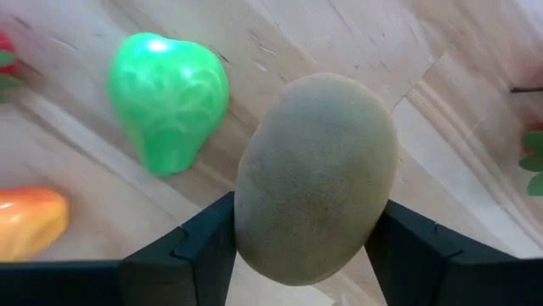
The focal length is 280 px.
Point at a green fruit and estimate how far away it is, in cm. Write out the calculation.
Position in the image: (319, 161)
Opposite edges: (262, 274), (365, 88)
Apparent size = sqrt((365 - 262)^2 + (274 - 88)^2) = 213 px
Actual size ≈ 6.5 cm
Distance = focal length * actual size / apparent size = 280 * 6.5 / 213 = 8.5 cm
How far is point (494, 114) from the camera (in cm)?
13.4
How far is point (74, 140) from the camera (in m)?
0.125
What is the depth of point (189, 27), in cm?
11.5
